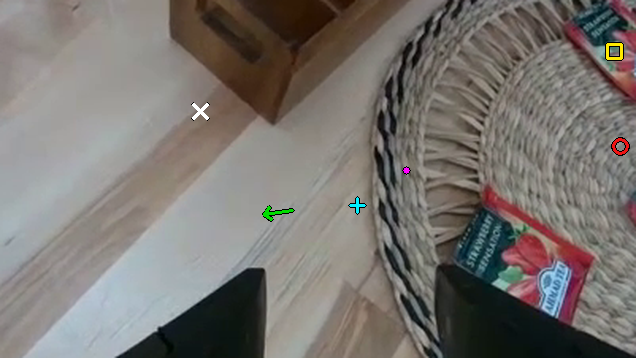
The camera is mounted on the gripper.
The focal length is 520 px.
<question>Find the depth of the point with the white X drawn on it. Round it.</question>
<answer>~27 centimetres</answer>
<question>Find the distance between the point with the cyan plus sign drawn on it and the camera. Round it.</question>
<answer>~27 centimetres</answer>
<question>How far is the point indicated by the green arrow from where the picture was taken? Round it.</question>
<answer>~26 centimetres</answer>
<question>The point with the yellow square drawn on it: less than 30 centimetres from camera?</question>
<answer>no</answer>
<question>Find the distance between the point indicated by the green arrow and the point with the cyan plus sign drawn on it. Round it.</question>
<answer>~5 centimetres</answer>
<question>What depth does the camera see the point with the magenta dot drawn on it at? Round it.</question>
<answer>~29 centimetres</answer>
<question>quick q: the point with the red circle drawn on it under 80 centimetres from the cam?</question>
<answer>yes</answer>
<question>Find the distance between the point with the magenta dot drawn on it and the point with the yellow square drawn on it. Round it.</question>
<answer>~19 centimetres</answer>
